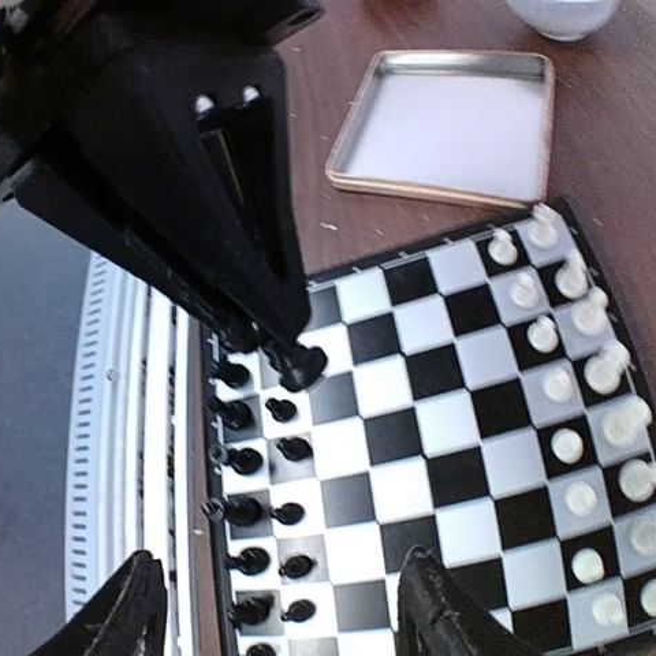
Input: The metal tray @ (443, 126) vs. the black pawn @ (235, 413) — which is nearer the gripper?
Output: The black pawn.
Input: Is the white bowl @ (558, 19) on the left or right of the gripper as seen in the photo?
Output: Right.
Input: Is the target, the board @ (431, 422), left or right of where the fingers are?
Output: Right.
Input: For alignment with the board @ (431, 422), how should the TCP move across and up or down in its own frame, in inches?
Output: Right: 3.4 inches and down: 2.5 inches.
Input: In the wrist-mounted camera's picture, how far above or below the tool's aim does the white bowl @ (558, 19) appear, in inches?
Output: Up: 8.4 inches.
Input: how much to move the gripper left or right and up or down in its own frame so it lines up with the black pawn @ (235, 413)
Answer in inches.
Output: Left: 1.0 inches and down: 3.2 inches.
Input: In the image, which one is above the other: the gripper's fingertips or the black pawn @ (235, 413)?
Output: The black pawn @ (235, 413).
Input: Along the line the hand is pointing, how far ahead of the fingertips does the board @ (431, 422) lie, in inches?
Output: 5.6 inches.
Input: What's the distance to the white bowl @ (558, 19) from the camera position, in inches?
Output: 11.3 inches.
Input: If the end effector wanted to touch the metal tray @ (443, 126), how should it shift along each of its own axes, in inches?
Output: Right: 5.5 inches, up: 3.9 inches and forward: 12.5 inches.
